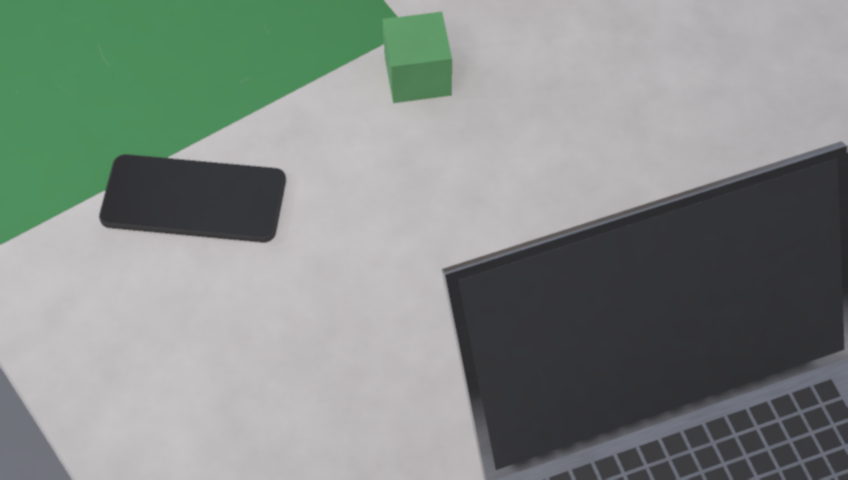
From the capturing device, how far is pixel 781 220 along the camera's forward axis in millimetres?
1131

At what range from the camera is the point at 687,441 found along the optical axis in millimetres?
1180

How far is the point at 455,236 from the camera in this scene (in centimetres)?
129.3

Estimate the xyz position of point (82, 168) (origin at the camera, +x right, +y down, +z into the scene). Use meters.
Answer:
(-0.302, -0.063, 1.333)

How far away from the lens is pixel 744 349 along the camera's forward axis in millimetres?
1178

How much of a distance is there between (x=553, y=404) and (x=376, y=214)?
0.258 meters

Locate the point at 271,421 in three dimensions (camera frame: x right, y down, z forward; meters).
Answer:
(-0.122, 0.145, 1.205)

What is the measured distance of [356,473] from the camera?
1.181 meters

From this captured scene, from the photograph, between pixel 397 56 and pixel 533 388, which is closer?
pixel 533 388

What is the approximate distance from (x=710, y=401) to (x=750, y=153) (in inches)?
10.10

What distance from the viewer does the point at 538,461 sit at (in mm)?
1169

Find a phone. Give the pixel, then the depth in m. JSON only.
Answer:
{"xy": [193, 198], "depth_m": 1.306}

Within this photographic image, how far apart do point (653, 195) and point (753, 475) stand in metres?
0.272

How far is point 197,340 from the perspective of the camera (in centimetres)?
124.4

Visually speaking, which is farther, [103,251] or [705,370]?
[103,251]

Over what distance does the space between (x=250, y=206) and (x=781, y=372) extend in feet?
1.529

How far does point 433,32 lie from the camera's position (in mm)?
1340
